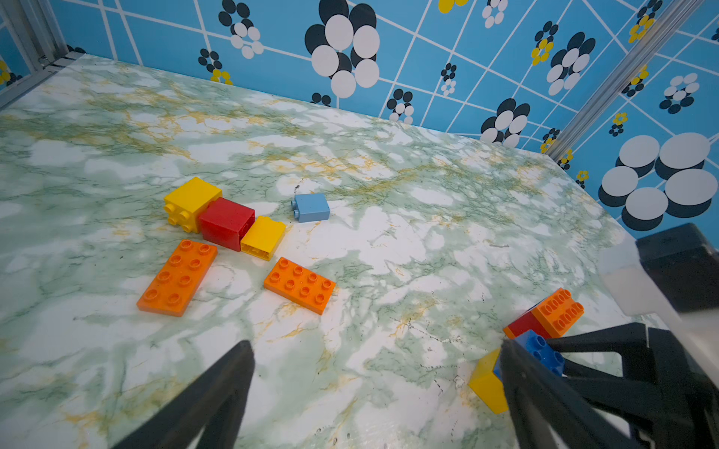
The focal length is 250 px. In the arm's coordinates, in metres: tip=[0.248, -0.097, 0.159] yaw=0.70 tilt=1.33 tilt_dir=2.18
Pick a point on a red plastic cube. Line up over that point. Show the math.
Red plastic cube: at (228, 219)
Going straight down, the gripper lands at: (307, 432)
Error right in the image ≈ -0.113 m
Error up in the image ≈ 0.147 m
Image right, in the arm's axes = (cos(yaw), sin(yaw)) = (cos(0.70), sin(0.70)) = (0.765, 0.644)
Image up, in the arm's axes = (-sin(yaw), cos(yaw)) = (-0.644, 0.765)
Move = error right × image right + error up × image up = -0.113 × (0.765, 0.644) + 0.147 × (-0.644, 0.765) = (-0.181, 0.040) m
New position = tip + move = (0.248, -0.097) + (-0.181, 0.040) = (0.067, -0.057) m
Distance to move = √((-0.181)² + 0.040²) = 0.185 m
Lined up before moving (within 0.02 m)? 0.185 ≥ 0.02, so no
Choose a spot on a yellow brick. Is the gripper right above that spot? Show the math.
Yellow brick: at (188, 201)
Going straight down, the gripper lands at: (307, 432)
Error right in the image ≈ -0.154 m
Error up in the image ≈ 0.157 m
Image right, in the arm's axes = (cos(yaw), sin(yaw)) = (cos(0.70), sin(0.70)) = (0.765, 0.644)
Image up, in the arm's axes = (-sin(yaw), cos(yaw)) = (-0.644, 0.765)
Move = error right × image right + error up × image up = -0.154 × (0.765, 0.644) + 0.157 × (-0.644, 0.765) = (-0.219, 0.021) m
New position = tip + move = (0.248, -0.097) + (-0.219, 0.021) = (0.029, -0.076) m
Distance to move = √((-0.219)² + 0.021²) = 0.220 m
Lined up (within 0.02 m)? 0.220 ≥ 0.02, so no
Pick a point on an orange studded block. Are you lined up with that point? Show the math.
Orange studded block: at (166, 298)
Going straight down, the gripper lands at: (307, 432)
Error right in the image ≈ -0.133 m
Error up in the image ≈ 0.073 m
Image right, in the arm's axes = (cos(yaw), sin(yaw)) = (cos(0.70), sin(0.70)) = (0.765, 0.644)
Image up, in the arm's axes = (-sin(yaw), cos(yaw)) = (-0.644, 0.765)
Move = error right × image right + error up × image up = -0.133 × (0.765, 0.644) + 0.073 × (-0.644, 0.765) = (-0.149, -0.030) m
New position = tip + move = (0.248, -0.097) + (-0.149, -0.030) = (0.099, -0.127) m
Distance to move = √((-0.149)² + (-0.030)²) = 0.152 m
Lined up (within 0.02 m)? 0.152 ≥ 0.02, so no
